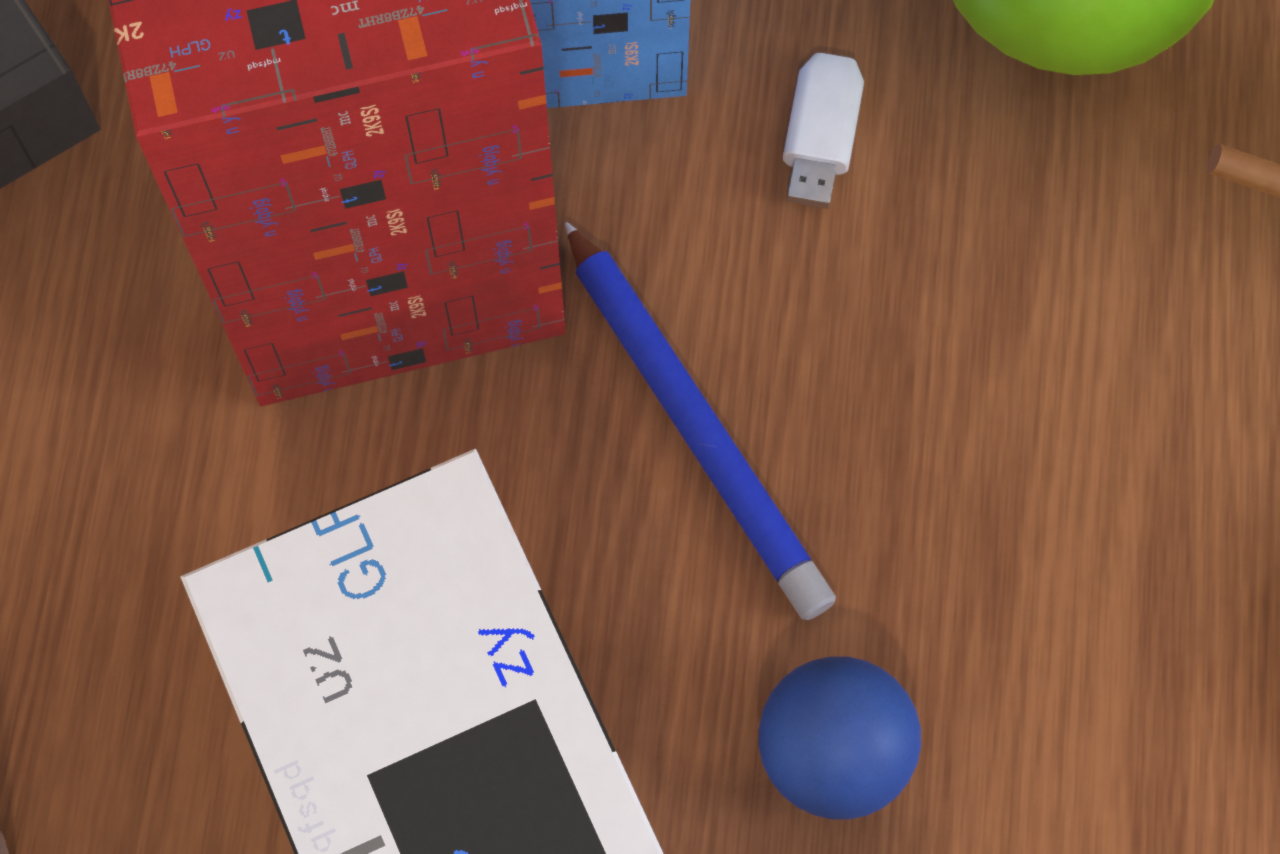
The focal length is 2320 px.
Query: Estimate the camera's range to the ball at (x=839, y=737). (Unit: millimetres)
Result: 563mm
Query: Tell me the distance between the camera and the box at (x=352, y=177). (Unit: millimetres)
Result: 519mm
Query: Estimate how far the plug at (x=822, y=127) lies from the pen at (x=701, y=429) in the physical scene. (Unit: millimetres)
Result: 97mm
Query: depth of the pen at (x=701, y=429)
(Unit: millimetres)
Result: 621mm
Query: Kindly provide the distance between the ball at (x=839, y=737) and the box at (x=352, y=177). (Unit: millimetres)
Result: 179mm
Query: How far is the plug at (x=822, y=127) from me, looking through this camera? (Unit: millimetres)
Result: 651mm
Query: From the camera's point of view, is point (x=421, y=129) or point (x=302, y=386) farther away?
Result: point (x=302, y=386)
